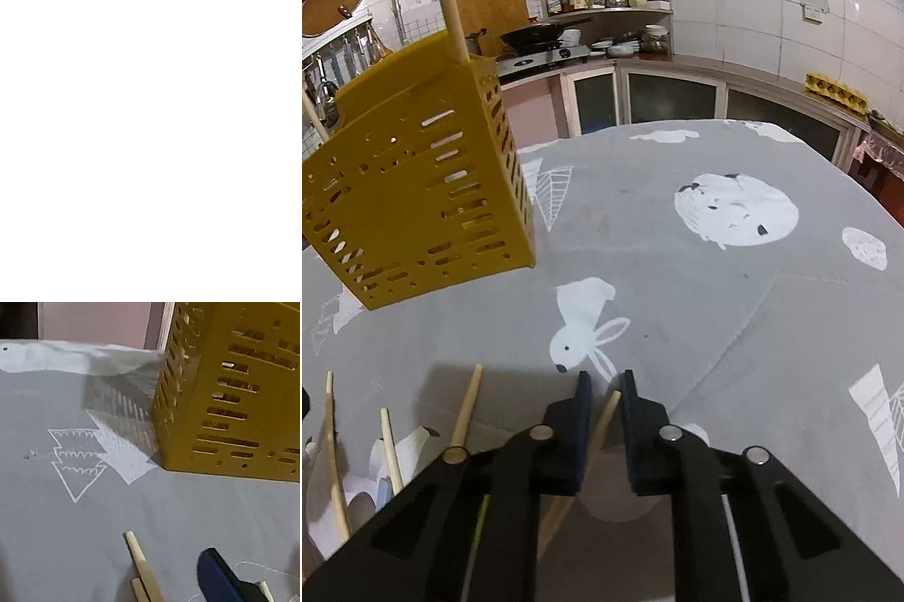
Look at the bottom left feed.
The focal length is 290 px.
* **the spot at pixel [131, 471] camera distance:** 8 inches
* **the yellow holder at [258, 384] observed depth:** 7 inches
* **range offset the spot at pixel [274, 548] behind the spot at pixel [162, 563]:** 1 inch
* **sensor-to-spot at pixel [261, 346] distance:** 6 inches
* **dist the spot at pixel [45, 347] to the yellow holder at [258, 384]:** 9 inches
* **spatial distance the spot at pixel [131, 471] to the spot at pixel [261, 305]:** 5 inches
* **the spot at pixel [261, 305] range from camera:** 5 inches
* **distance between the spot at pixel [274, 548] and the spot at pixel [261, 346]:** 5 inches
